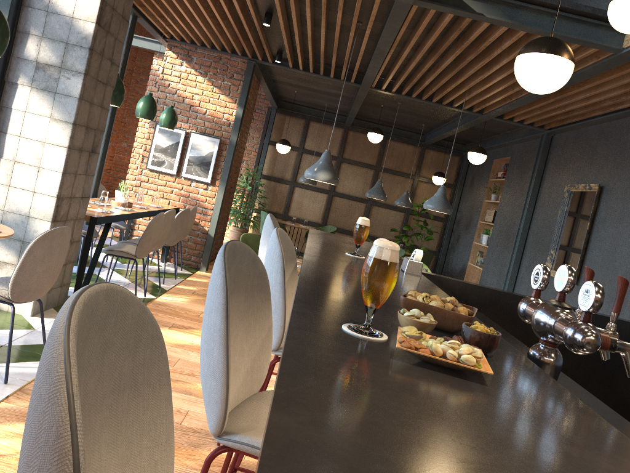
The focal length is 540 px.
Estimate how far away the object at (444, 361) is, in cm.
103.4
